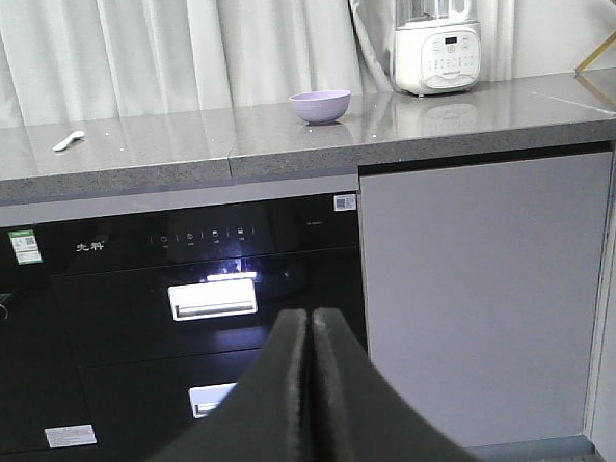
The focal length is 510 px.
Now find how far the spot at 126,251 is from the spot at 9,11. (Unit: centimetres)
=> Roughly 88.1 cm
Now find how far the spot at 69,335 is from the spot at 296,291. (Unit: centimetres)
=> Roughly 46.0 cm
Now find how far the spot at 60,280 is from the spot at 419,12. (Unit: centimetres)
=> Roughly 110.0 cm
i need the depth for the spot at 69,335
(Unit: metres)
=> Roughly 1.050 m
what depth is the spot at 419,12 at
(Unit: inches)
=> Roughly 55.0 in
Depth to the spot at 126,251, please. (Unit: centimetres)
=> Roughly 98.7 cm
